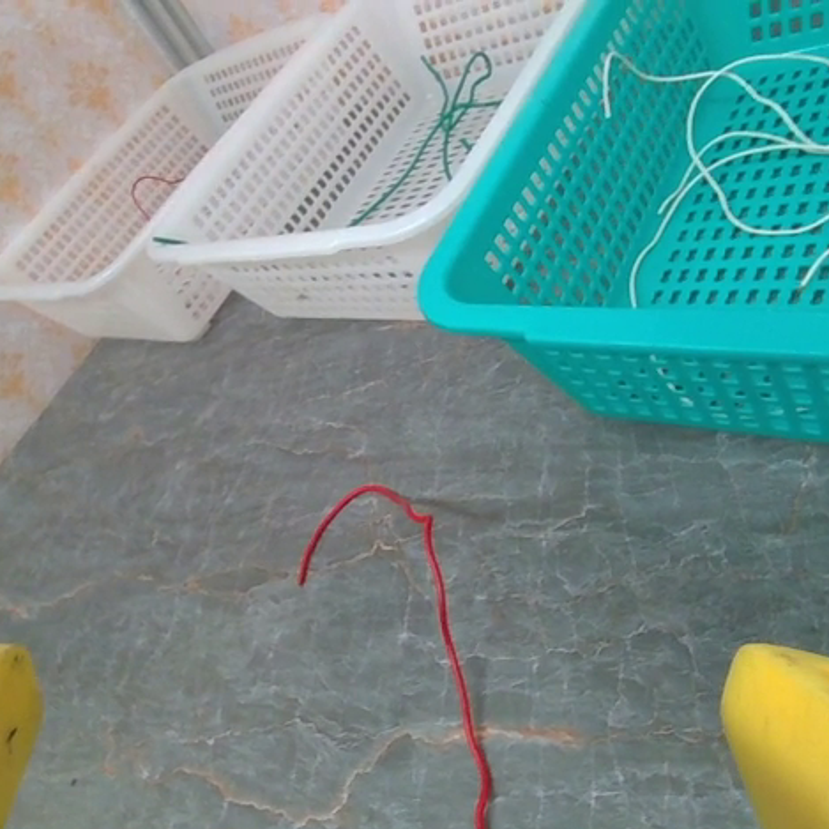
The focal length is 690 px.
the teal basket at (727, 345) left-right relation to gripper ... right
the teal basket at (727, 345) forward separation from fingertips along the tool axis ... 11.4 cm
